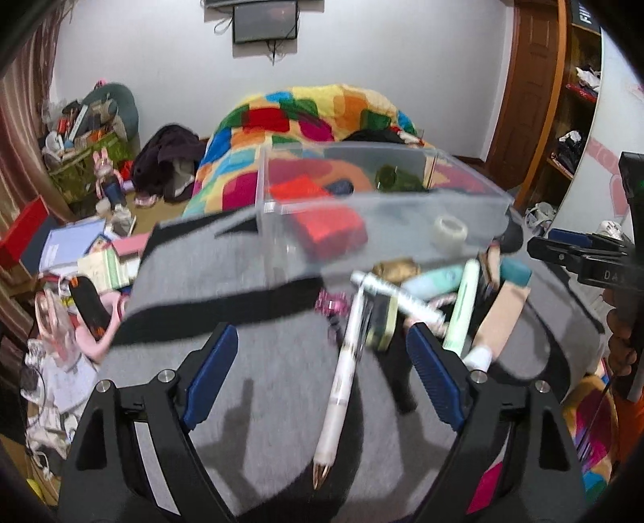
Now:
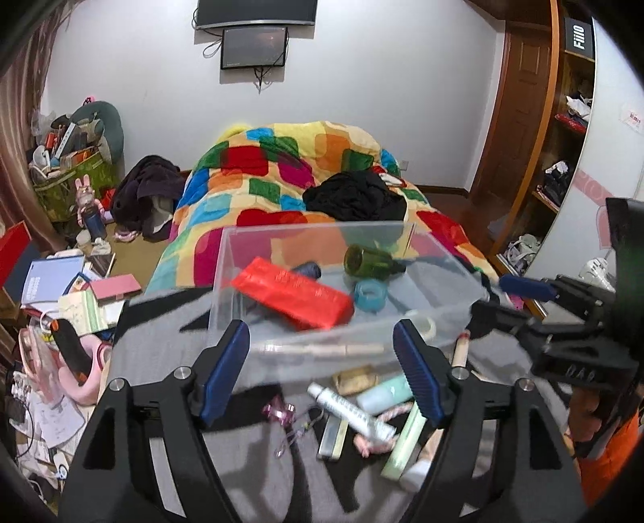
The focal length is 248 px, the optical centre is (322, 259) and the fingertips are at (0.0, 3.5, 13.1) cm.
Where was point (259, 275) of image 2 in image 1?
[296, 189]
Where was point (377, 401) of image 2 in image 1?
[423, 289]
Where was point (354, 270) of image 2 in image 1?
[387, 187]
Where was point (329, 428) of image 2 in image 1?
[376, 312]
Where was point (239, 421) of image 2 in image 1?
[280, 312]
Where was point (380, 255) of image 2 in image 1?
[410, 176]
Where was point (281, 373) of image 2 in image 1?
[322, 266]
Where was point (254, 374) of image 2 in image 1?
[293, 269]
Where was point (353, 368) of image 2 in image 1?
[394, 260]
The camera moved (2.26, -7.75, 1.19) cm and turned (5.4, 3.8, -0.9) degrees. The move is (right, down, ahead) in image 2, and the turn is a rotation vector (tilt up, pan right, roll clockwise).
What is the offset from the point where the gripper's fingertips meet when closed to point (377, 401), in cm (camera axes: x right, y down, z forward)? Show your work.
Same point in image 1: (423, 289)
Lens distortion: too large to triangulate
Depth by eye ≈ 18.1 cm
Right of the camera ≈ 4.7 cm
Down from the camera ≈ 12.0 cm
From the fingertips = (right, down, depth) − fingertips = (4.7, 12.0, 18.1) − (0.0, 3.5, 13.1) = (4.7, 8.5, 5.0) cm
Between the fingers? no
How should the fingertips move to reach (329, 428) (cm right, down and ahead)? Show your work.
Same point in image 1: (376, 312)
Lens distortion: too large to triangulate
Depth by eye ≈ 15.0 cm
Right of the camera ≈ 0.5 cm
Down from the camera ≈ 12.4 cm
From the fingertips = (right, down, depth) − fingertips = (0.5, 12.4, 15.0) − (0.0, 3.5, 13.1) = (0.5, 8.9, 1.9) cm
Between the fingers? no
